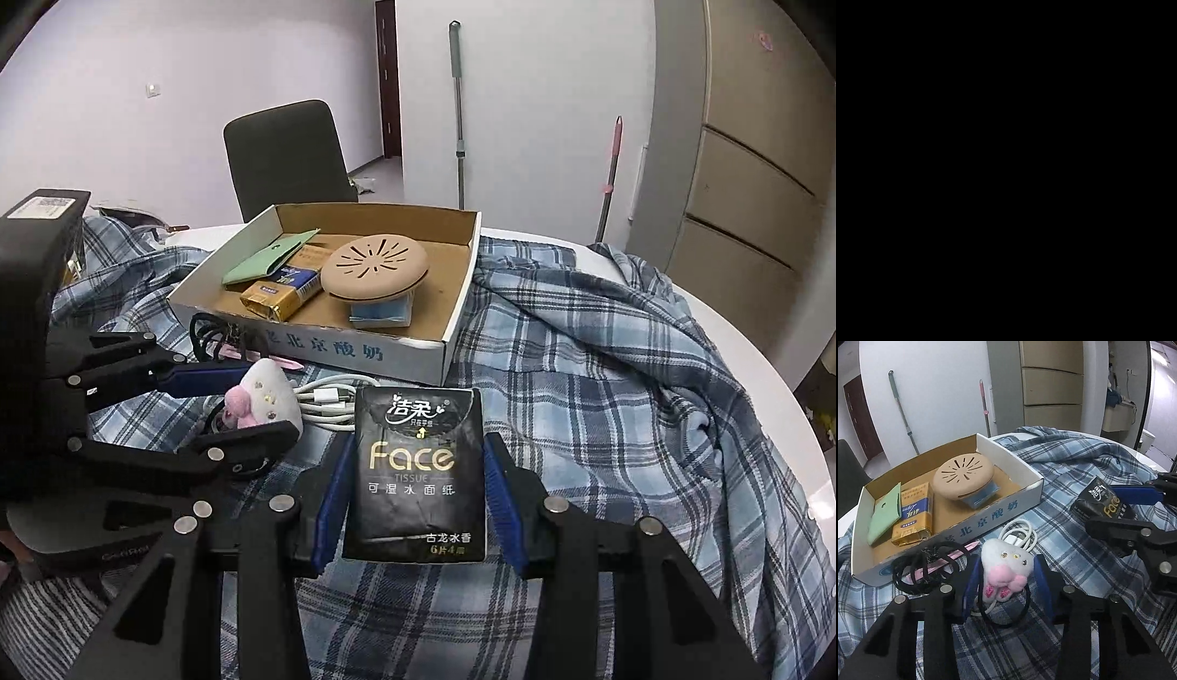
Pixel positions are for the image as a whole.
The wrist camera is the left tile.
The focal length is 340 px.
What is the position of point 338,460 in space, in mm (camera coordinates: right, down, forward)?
(-25, 38, 98)

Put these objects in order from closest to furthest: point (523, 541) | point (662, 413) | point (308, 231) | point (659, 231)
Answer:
point (523, 541), point (662, 413), point (308, 231), point (659, 231)

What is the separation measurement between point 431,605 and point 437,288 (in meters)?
0.23

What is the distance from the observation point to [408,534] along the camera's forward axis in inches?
3.77

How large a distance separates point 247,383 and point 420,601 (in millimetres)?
138

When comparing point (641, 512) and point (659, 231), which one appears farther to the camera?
point (659, 231)

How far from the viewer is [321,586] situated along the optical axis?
0.394ft

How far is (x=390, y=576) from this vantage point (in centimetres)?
12.5

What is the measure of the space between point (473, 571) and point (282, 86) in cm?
290.3

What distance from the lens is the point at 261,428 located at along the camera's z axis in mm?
137

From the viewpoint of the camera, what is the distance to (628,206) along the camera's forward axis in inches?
41.58

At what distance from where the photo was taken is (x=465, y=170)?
119.9cm

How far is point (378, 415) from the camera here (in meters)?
0.12

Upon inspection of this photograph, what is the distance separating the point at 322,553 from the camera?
0.219ft

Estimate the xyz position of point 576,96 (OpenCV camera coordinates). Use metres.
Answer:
(0.564, -0.875, 0.858)

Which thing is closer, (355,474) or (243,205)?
(355,474)

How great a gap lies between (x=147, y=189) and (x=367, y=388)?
6.373 ft
